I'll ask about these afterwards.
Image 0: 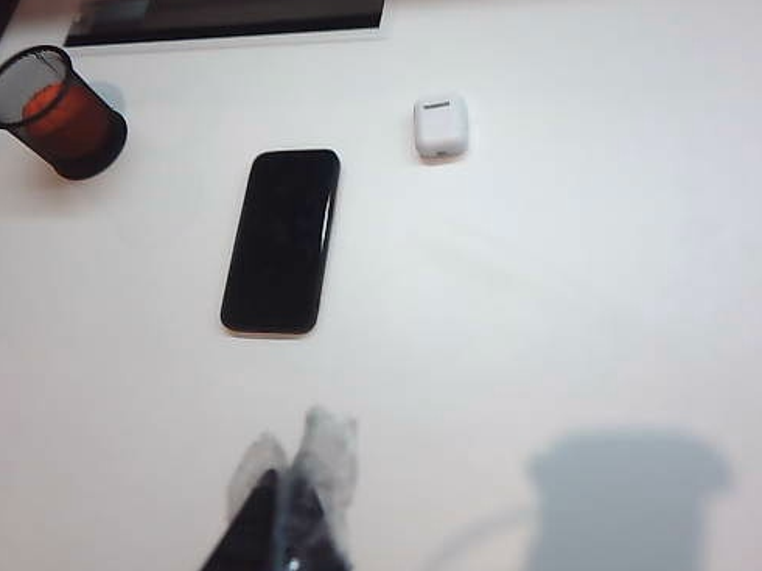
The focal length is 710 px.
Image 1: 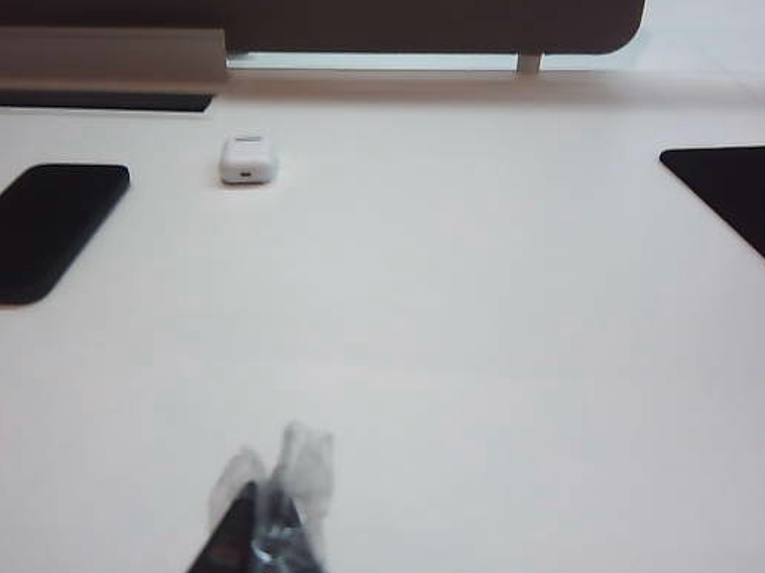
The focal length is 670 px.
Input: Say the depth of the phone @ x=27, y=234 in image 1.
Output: The phone @ x=27, y=234 in image 1 sits about 44.1cm away.
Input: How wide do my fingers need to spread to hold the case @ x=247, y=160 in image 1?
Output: My estimate is 4.3cm.
